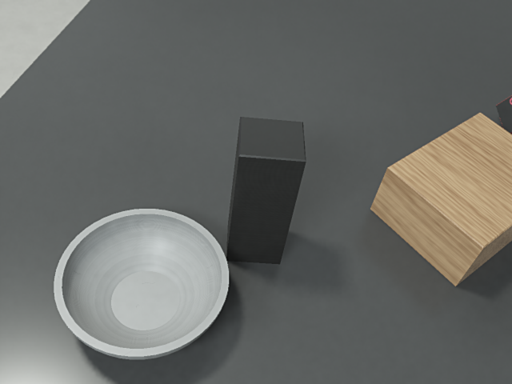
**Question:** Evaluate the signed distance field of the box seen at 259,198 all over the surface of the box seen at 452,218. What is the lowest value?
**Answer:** 7.8 cm

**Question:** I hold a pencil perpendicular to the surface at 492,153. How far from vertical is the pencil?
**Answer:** 0°

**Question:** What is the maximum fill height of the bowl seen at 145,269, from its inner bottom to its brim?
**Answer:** 3.0 cm

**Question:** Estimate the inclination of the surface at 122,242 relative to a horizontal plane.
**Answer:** 46°

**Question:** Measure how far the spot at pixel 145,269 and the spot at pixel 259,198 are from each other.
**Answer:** 10.0 cm

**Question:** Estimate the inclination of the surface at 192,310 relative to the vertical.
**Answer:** 54°

